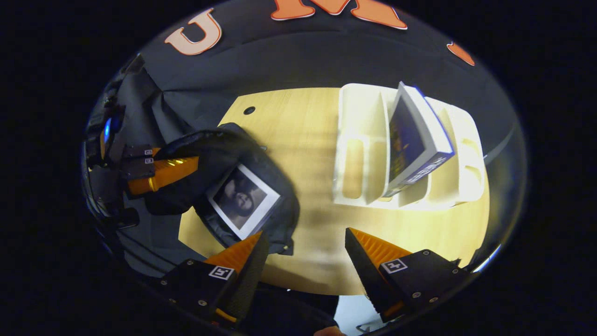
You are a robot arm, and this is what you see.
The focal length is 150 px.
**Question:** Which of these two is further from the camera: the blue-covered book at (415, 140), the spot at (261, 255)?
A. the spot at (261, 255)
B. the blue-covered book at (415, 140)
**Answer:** B.

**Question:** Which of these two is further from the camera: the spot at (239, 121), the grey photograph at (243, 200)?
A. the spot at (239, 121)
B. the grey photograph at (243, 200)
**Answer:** A.

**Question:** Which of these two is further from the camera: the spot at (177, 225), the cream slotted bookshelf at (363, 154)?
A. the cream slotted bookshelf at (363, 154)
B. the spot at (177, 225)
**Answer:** B.

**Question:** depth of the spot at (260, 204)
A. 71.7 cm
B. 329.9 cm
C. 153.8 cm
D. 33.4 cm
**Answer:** D.

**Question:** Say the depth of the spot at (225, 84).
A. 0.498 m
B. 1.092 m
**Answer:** A.

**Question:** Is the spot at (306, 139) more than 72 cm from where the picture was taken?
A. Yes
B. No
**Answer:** B.

